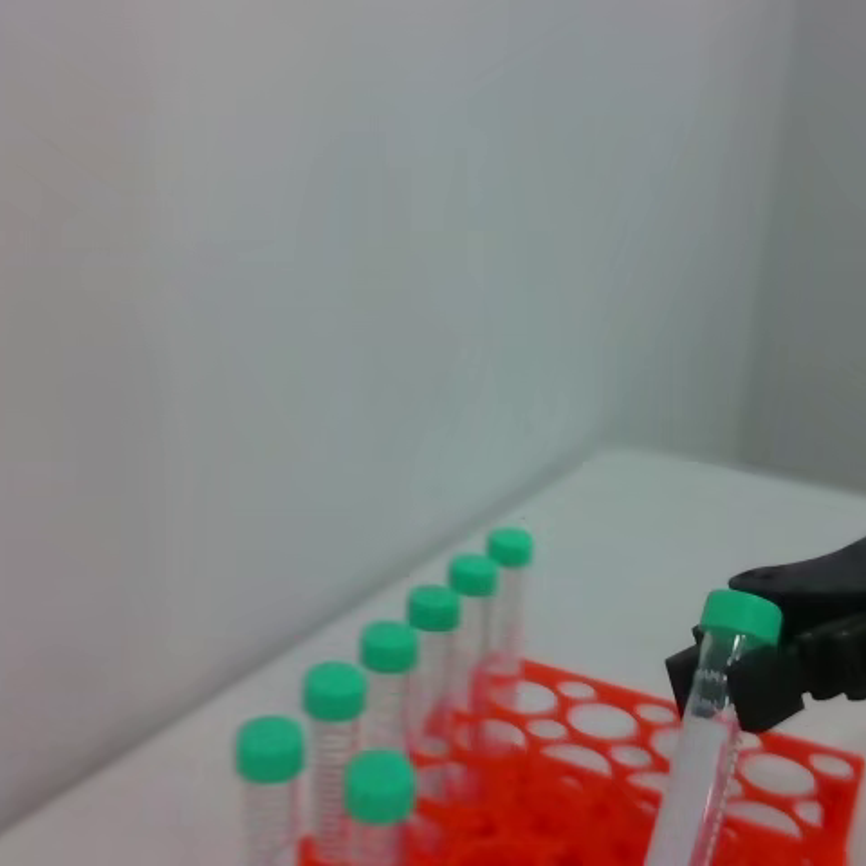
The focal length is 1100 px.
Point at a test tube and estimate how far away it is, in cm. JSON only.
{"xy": [269, 744], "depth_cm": 33.2}
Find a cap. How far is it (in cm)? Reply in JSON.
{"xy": [381, 776], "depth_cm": 31.6}
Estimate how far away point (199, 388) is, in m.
0.497
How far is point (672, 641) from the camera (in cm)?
63.2
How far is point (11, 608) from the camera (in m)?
0.440
